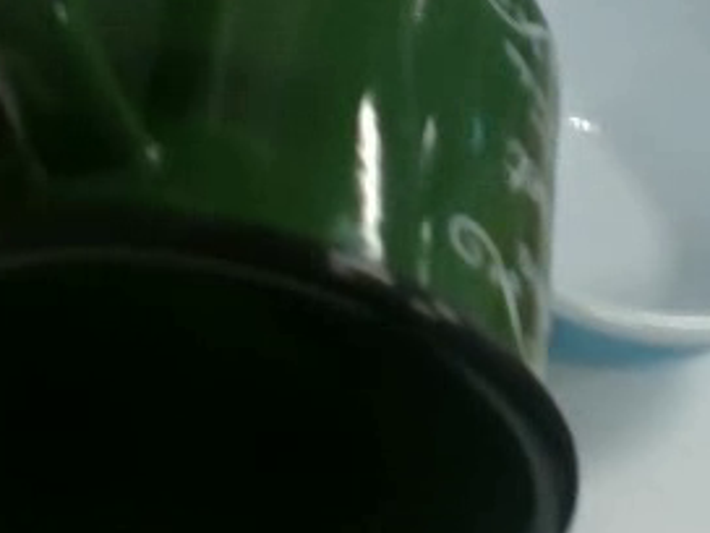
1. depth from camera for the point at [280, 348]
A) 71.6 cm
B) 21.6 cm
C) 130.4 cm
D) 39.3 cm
B
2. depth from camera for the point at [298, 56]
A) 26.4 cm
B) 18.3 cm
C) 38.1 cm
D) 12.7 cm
B
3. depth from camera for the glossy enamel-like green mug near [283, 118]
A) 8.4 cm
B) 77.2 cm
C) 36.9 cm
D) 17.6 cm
D
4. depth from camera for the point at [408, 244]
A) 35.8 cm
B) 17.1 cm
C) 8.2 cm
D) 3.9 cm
B
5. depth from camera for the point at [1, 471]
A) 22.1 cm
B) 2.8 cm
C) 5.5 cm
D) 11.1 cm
A
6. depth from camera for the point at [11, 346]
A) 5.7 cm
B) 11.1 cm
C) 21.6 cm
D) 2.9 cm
C
